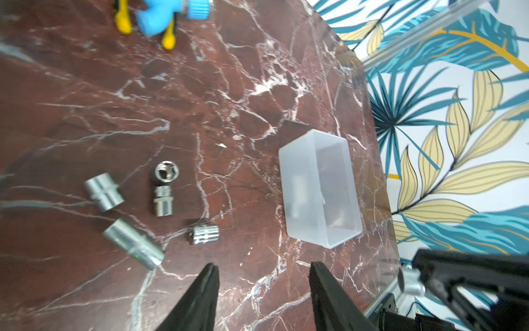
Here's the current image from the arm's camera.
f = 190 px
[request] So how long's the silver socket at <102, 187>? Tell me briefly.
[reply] around 25 mm
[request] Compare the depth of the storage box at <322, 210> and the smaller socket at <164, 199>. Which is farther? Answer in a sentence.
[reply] The storage box sits farther back.
